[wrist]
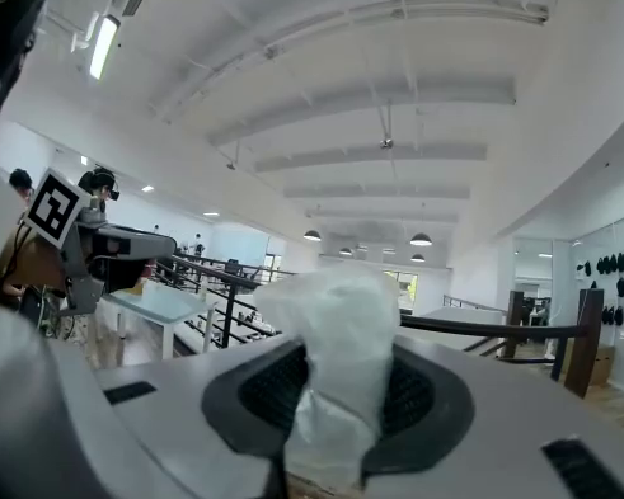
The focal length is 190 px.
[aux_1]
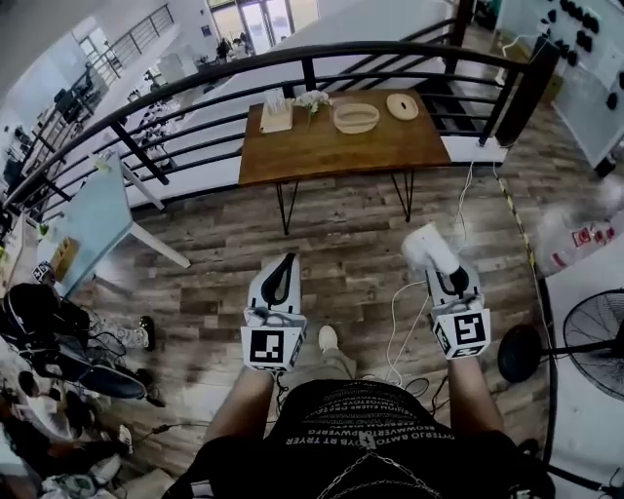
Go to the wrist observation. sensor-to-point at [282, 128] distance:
10.4 feet
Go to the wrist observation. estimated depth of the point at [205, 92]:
7.1 feet
